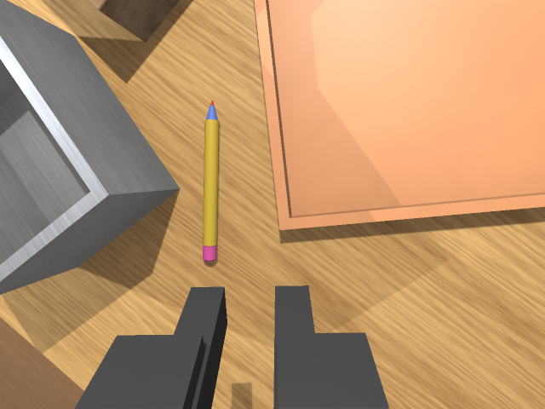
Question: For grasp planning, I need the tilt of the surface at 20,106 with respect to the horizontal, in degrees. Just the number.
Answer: 0

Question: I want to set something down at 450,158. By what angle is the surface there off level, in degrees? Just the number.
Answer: 0

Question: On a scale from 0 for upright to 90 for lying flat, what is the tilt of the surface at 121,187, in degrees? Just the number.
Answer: 0

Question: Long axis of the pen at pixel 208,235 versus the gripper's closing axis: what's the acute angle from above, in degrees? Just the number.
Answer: 87

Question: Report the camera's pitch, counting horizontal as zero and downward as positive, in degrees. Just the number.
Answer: 79

